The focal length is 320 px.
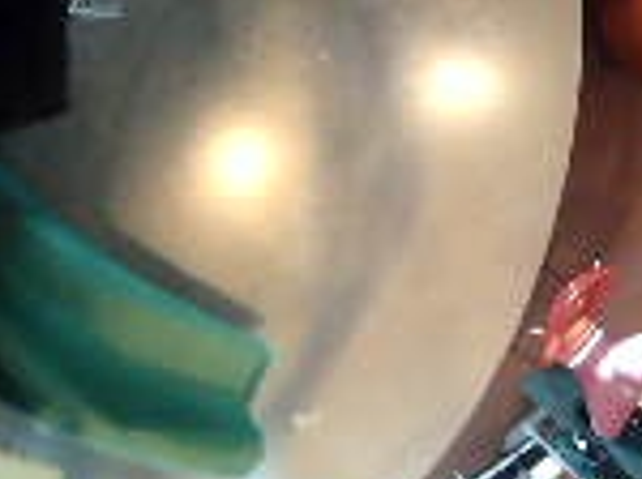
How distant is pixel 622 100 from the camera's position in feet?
3.566

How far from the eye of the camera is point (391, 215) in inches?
3.27

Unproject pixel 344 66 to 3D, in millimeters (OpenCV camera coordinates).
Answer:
(4, -38, 65)

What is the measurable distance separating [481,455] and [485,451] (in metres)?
0.067

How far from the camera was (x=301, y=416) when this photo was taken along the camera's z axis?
0.103 meters

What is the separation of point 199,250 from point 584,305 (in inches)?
52.76

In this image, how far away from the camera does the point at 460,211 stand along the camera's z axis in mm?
89

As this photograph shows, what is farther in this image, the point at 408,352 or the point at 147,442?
the point at 408,352

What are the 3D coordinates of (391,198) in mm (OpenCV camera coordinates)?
(18, -11, 81)

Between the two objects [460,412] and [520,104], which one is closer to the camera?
[520,104]

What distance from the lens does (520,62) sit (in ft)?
0.245

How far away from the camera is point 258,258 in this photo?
0.254ft

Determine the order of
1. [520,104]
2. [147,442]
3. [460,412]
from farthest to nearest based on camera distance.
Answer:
1. [460,412]
2. [520,104]
3. [147,442]

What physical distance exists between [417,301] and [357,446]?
73 millimetres

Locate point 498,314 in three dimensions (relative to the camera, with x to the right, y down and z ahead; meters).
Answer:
(0.072, 0.032, 0.117)

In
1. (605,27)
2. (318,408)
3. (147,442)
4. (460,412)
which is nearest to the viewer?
(147,442)

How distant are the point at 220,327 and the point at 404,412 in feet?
0.292

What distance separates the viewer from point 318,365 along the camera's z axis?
0.096 meters

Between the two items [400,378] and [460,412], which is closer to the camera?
[400,378]

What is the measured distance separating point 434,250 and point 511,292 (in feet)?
0.170

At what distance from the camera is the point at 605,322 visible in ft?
6.584

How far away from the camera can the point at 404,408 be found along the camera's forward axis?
12.0 cm

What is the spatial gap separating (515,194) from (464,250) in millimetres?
27
